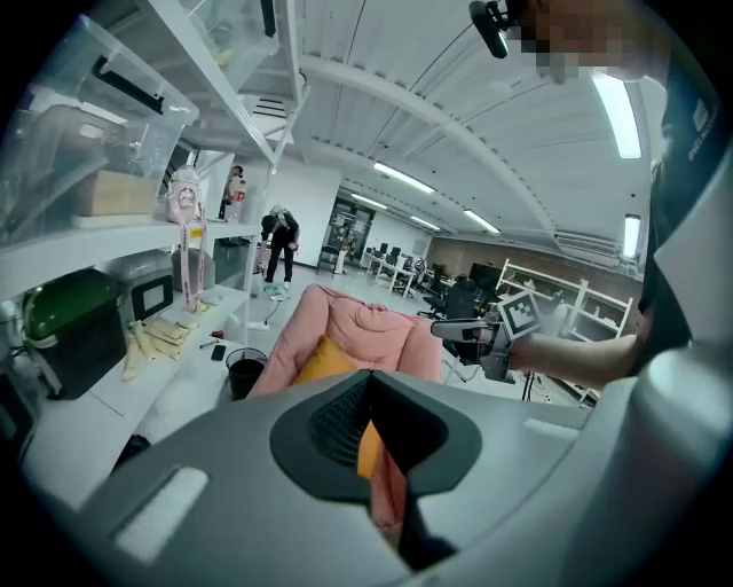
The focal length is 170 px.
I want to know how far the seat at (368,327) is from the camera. 0.73 m.
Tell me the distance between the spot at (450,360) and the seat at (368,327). 1.99 m.
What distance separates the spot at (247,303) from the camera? 1.03 m.
